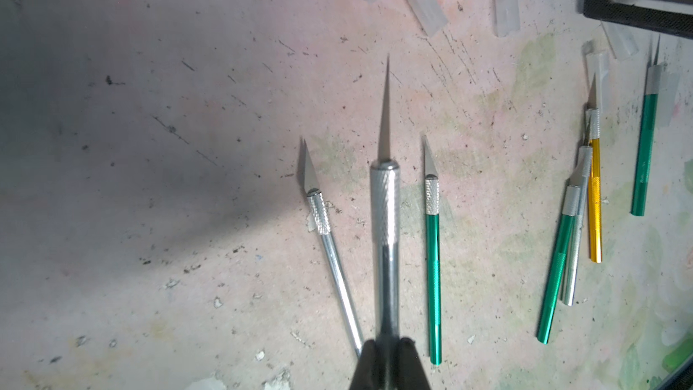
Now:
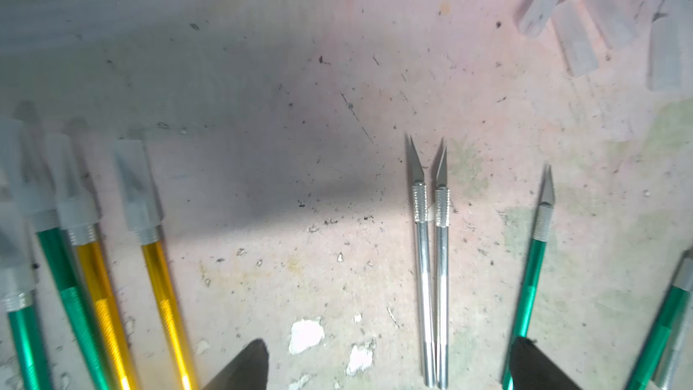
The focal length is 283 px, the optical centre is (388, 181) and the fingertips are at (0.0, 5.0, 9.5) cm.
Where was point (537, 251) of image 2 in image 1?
[432, 225]
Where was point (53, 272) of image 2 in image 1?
out of view
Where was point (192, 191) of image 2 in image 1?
out of view
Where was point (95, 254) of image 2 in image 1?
out of view
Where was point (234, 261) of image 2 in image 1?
[76, 354]
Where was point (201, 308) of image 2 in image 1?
out of view
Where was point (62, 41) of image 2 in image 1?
out of view
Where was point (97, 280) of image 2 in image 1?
out of view
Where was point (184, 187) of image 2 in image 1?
out of view
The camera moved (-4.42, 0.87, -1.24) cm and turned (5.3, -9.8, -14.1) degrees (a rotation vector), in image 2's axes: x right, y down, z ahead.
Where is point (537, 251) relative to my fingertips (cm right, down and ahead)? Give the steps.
In image 1: (432, 225)
Lens distortion: small
Without the rotation = (432, 225) rotated by (-5.3, 9.8, 14.1) degrees = (468, 271)
Parallax in x = 468 - 537 = -69 px
Pixels from centre = 468 - 388 = 80 px
Depth = (focal length · move right - pixels from centre · move ahead) / parallax = (283 · (-4.42) - 80 · (-1.24)) / (-69) = (-1250.86 - (-99.2)) / (-69) = -1151.66 / (-69) = 16.7 cm
Right of the camera ≈ 8.8 cm
Down from the camera ≈ 3.9 cm
From the fingertips = (right, down, depth) - fingertips = (8.8, 3.9, 16.7) - (0.0, 5.0, 9.5) = (8.8, -1.1, 7.2) cm
Between the fingers? no
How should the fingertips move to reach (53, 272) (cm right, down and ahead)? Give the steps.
In image 1: out of view, so can't triangulate
Depth ≈ 13.4 cm
Right of the camera ≈ -16.0 cm
Down from the camera ≈ 4.0 cm
From the fingertips = (right, down, depth) - fingertips = (-16.0, 4.0, 13.4) - (0.0, 5.0, 9.5) = (-16.0, -1.0, 3.9) cm
Between the fingers? no
